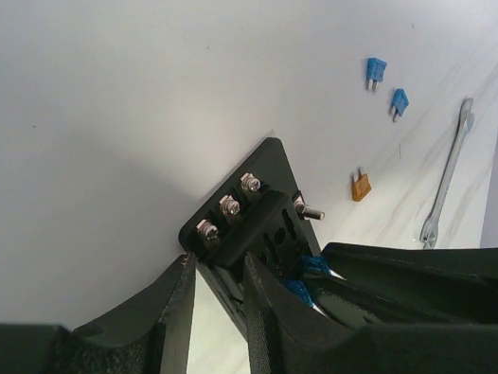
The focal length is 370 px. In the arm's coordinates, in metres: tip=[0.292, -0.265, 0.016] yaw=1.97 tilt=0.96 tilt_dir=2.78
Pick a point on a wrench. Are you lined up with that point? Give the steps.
Wrench: pixel (466, 116)
Going straight down, the gripper lands at: (202, 258)
Offset right in the image ≈ 0.374 m
Offset up in the image ≈ 0.059 m
Image right, in the arm's axes = (cos(yaw), sin(yaw)) = (cos(1.97), sin(1.97)) = (-0.389, 0.921)
Image up, in the arm's axes = (-sin(yaw), cos(yaw)) = (-0.921, -0.389)
Move = offset right · image right + offset up · image up = 0.374 · (-0.389, 0.921) + 0.059 · (-0.921, -0.389) = (-0.200, 0.322) m
New position = tip + move = (0.292, -0.265) + (-0.200, 0.322) = (0.092, 0.057) m
Length of the move = √((-0.200)² + 0.322²) = 0.379 m
Lined up (within 0.02 m)? 0.379 ≥ 0.02, so no
